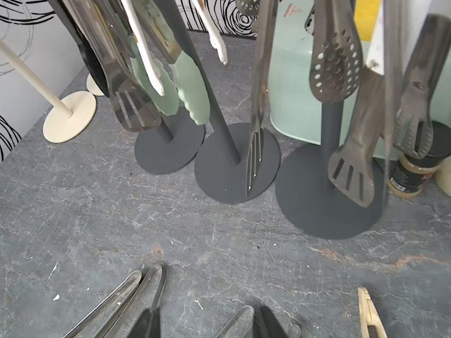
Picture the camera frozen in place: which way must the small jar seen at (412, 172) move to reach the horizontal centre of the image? Left.
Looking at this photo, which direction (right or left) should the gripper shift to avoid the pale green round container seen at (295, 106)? Left.
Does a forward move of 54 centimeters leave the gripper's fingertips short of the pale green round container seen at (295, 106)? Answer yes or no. No.
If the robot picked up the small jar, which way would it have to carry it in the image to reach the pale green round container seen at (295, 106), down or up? Up.
